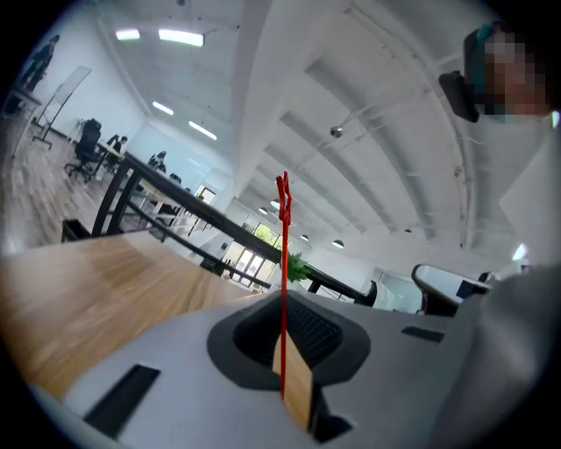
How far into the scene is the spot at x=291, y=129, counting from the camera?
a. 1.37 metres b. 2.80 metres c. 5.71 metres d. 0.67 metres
b.
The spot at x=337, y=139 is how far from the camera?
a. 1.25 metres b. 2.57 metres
b.
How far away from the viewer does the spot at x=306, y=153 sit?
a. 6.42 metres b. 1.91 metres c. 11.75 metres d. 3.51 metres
d.
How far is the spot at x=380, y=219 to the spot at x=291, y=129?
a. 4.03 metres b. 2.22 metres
a.
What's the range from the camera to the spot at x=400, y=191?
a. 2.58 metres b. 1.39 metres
a.
